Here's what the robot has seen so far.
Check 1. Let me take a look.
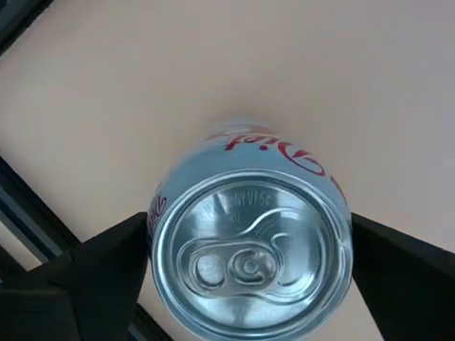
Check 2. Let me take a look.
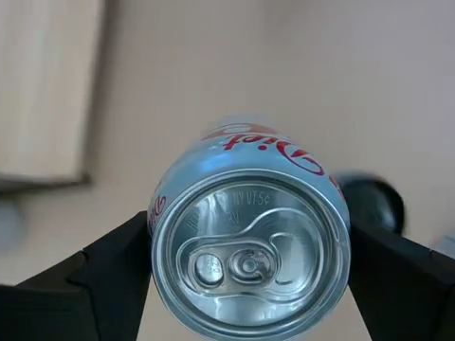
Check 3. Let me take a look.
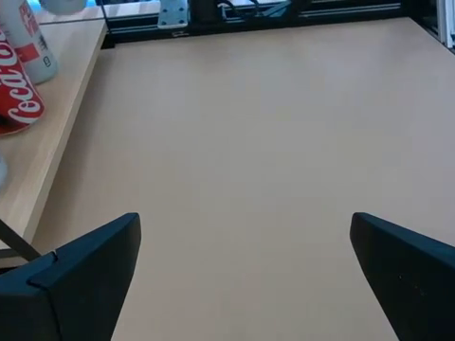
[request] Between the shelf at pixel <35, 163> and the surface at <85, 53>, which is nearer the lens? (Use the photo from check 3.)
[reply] the shelf at pixel <35, 163>
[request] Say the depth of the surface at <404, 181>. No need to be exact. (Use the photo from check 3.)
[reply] about 12 inches
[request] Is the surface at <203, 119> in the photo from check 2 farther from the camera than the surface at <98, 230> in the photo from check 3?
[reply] yes
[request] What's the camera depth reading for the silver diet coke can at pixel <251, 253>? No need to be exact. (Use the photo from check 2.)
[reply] about 3 inches
